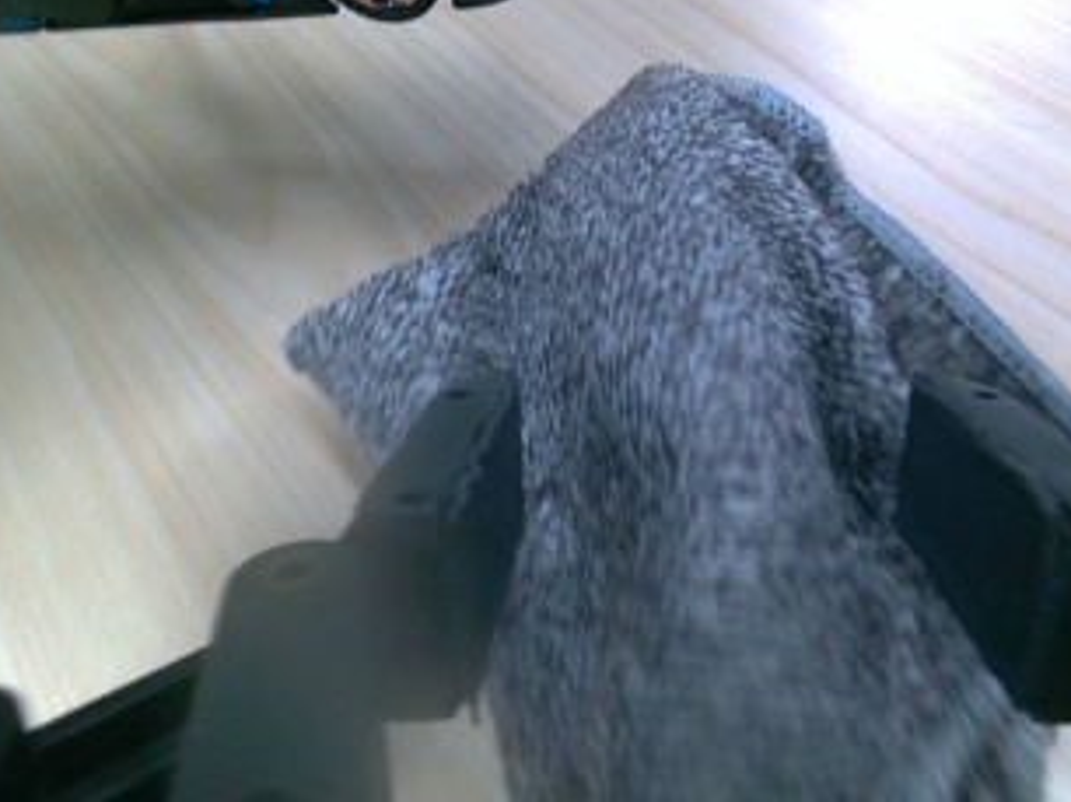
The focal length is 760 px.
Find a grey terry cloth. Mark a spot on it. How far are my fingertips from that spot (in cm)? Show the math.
Where the fingertips would meet: pixel (706, 425), depth ≈ 11.2 cm
Grey terry cloth: pixel (733, 660), depth ≈ 9.3 cm
Forward = object depth − fingertip depth = 9.3 − 11.2 = -1.9 cm
Right of the fingertips ≈ 0.2 cm
Down from the fingertips ≈ 2.8 cm
Distance = √(forward² + right² + down²) = √((-1.9)² + 0.2² + 2.8²) = 3.4 cm
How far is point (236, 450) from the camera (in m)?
0.16
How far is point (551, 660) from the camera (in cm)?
10.4
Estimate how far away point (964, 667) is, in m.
0.10
